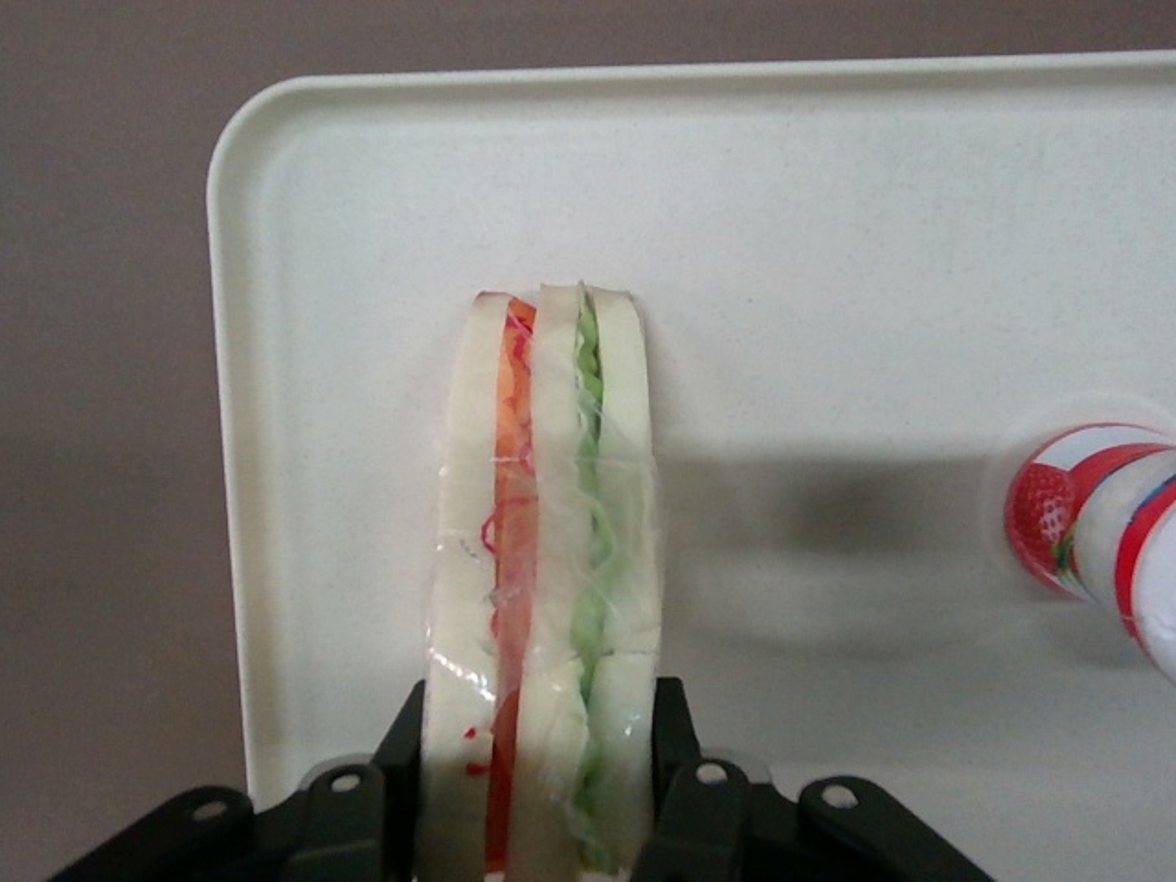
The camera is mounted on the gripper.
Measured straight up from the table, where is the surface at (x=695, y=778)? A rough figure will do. 12 cm.
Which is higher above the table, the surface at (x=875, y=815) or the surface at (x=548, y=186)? The surface at (x=875, y=815).
